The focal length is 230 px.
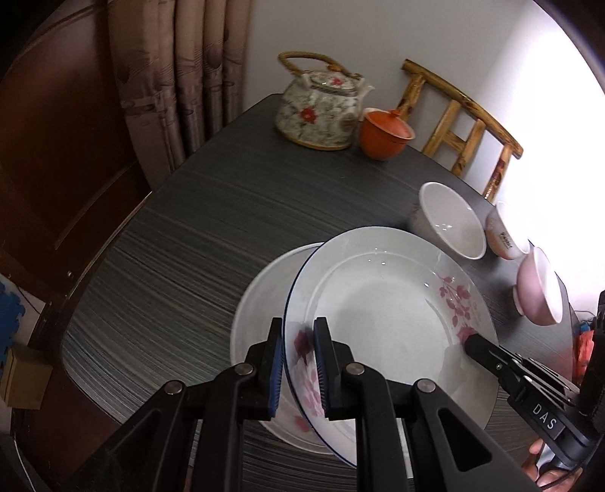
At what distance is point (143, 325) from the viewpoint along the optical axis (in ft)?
0.550

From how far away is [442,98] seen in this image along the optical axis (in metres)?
0.392

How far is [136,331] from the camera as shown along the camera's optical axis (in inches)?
6.43

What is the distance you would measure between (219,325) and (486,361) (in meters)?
0.222

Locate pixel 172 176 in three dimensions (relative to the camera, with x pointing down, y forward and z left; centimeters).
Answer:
(-10.6, 24.5, 15.7)

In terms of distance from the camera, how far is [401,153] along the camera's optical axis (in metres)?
0.372

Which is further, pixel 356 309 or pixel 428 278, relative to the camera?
pixel 428 278

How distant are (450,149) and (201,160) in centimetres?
58.5

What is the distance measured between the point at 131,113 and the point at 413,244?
2.375 ft

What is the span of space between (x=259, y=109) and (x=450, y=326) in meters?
0.423

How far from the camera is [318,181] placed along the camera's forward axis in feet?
0.934

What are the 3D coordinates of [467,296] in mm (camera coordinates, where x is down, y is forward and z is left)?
(30, 156, -142)

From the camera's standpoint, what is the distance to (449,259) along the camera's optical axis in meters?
0.164

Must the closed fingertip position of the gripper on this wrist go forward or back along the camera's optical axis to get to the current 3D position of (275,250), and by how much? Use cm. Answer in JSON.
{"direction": "forward", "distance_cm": 9.7}

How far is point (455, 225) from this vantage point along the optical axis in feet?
0.863

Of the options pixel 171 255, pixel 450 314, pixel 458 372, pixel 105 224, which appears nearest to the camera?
pixel 458 372

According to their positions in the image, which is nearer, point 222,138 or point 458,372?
point 458,372

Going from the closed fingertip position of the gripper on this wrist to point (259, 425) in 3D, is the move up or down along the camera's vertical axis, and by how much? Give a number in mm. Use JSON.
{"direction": "down", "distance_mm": 98}

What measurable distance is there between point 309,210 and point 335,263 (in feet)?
0.426

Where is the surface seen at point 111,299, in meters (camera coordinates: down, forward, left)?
(0.037, 0.168, 0.180)

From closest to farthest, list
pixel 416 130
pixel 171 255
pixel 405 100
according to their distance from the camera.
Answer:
1. pixel 171 255
2. pixel 405 100
3. pixel 416 130

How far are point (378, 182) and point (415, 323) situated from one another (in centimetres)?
22.7

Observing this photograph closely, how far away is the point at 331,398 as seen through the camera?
66mm

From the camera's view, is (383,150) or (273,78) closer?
(383,150)

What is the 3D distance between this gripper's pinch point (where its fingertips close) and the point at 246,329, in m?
0.055

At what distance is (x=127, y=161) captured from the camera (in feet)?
1.848

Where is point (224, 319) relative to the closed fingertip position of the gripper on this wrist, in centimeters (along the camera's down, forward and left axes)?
(1.5, 5.7, 6.4)
